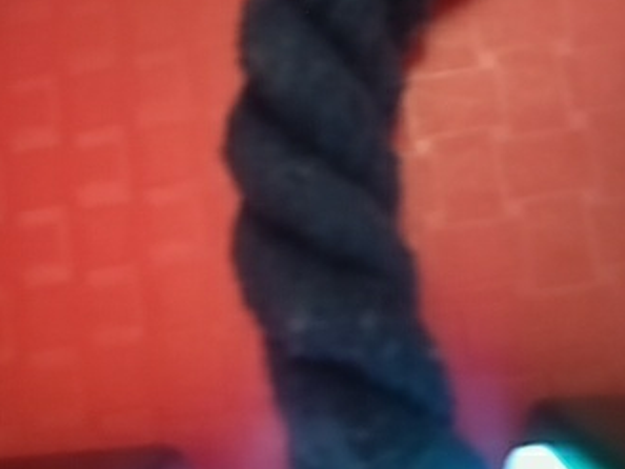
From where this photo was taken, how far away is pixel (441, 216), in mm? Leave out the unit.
66
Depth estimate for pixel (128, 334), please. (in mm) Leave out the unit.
72
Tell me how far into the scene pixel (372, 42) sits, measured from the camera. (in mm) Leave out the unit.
62
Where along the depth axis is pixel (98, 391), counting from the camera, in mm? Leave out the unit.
72
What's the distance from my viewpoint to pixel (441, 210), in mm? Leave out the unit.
66
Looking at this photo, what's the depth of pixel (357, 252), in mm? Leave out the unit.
60
